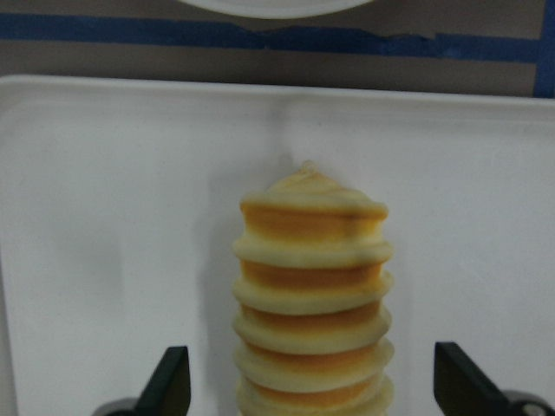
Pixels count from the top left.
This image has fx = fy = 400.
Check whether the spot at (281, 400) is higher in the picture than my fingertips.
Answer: No.
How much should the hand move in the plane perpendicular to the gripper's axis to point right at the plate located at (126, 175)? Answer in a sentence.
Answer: Move the gripper 7.8 centimeters to the left and 7.0 centimeters up.
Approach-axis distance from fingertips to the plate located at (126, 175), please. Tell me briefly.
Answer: 2.1 centimeters along the approach axis.
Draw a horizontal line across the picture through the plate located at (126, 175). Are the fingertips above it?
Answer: No.
